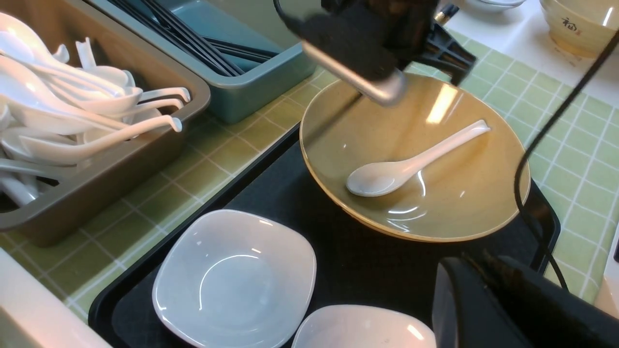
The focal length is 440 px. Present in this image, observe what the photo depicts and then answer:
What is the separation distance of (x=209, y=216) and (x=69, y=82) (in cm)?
17.5

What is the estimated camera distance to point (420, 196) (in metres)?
0.47

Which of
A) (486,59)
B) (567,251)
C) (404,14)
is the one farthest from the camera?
(486,59)

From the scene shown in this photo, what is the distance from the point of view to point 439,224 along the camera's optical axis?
42.8cm

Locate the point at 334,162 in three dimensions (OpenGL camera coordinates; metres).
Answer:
(0.025, 0.018, -0.454)

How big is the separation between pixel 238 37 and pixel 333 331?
44.9 centimetres

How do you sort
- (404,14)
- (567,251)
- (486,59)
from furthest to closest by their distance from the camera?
(486,59) > (567,251) > (404,14)

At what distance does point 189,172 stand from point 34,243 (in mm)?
153

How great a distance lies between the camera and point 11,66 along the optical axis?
0.39 meters

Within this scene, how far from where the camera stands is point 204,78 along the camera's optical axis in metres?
0.44

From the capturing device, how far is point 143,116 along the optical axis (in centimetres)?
41.0

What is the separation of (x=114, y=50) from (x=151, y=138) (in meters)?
0.18

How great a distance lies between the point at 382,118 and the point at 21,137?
0.35 metres

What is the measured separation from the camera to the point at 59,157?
15.18 inches

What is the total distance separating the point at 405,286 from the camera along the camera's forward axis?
1.326ft

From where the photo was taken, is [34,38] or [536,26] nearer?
[34,38]

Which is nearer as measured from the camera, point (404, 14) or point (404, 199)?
point (404, 14)

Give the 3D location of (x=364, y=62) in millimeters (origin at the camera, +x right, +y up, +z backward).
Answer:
(39, 85, -317)

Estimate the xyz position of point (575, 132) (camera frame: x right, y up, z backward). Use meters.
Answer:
(0.347, 0.062, -0.577)

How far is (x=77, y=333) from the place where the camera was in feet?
0.70

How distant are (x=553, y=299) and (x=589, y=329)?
0.035ft

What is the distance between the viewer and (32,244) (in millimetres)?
395

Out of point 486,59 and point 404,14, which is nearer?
point 404,14
